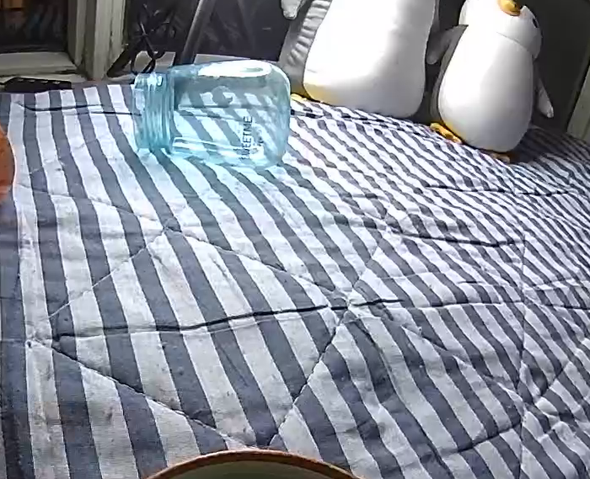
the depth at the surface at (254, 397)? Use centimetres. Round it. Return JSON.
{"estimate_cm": 19}

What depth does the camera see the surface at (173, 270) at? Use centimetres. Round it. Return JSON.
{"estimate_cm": 24}

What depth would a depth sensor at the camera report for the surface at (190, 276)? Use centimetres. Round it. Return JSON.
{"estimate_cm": 24}

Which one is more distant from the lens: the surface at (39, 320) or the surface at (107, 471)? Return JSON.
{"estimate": "surface at (39, 320)"}

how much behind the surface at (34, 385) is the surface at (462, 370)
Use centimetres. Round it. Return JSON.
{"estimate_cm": 8}

